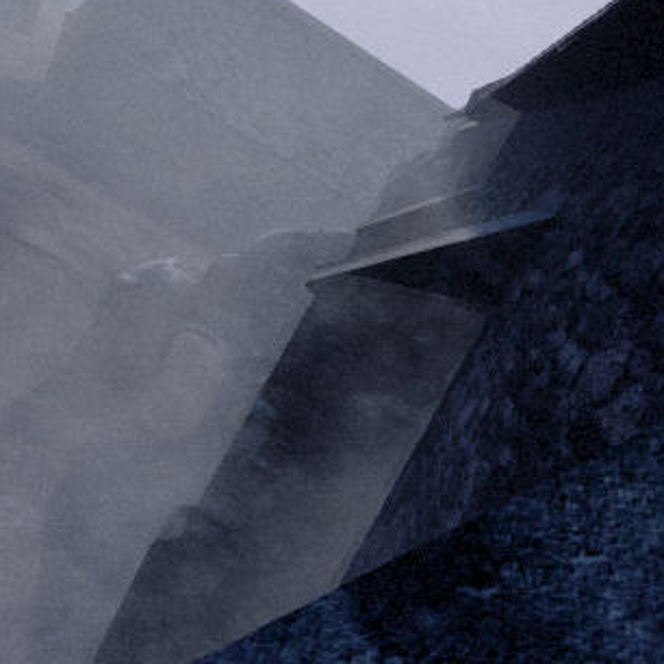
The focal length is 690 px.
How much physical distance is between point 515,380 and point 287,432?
7.06ft

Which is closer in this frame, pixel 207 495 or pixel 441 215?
pixel 207 495

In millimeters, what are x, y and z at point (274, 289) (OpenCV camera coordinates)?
(-1047, -672, 12932)

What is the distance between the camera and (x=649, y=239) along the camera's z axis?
9.83 feet

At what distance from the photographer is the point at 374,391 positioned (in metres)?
5.04

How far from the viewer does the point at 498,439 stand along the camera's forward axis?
326 centimetres

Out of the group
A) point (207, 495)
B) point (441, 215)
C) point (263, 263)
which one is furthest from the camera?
point (263, 263)

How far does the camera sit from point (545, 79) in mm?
6150

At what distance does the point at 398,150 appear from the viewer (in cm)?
3824

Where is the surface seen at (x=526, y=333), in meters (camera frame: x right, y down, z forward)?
(1.05, 0.03, 3.81)

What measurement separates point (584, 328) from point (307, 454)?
267cm

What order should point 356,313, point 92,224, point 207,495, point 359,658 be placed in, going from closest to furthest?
1. point 359,658
2. point 356,313
3. point 207,495
4. point 92,224

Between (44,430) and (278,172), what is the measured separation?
2731cm

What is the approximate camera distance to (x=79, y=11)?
3527 cm

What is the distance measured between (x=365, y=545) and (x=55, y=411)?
7871 mm

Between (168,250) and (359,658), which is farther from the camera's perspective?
(168,250)

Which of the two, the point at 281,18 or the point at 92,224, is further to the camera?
the point at 281,18

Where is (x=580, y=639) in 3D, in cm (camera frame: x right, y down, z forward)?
(22, 27, 57)

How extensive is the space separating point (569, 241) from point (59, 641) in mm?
6289

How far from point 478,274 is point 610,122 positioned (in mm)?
1209

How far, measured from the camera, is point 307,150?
36227 mm

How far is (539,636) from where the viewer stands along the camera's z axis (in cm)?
58

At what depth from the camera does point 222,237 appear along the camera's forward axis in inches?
1080
